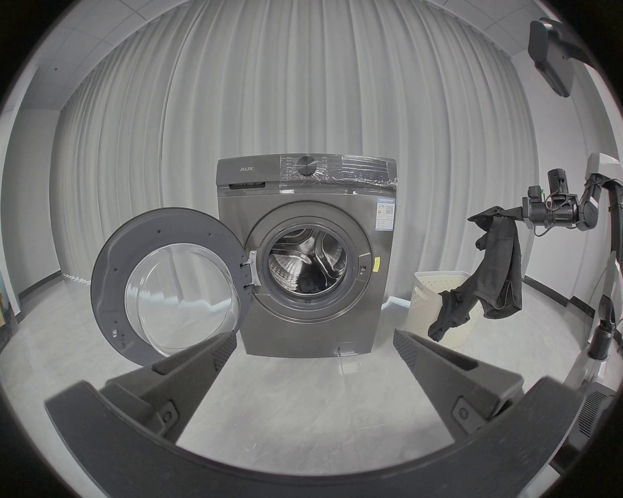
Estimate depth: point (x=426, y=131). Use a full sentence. Measured from the camera, point (x=426, y=131) is 0.779 m away.
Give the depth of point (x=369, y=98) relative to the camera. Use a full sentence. Seen from the camera, point (x=369, y=98) lies at a depth of 0.744 m.
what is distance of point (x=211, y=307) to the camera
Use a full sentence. Measured from the camera, point (x=211, y=307) is 0.430 m away.
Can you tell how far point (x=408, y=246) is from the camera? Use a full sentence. Seen from the camera, point (x=408, y=246) lies at a depth of 1.034 m.
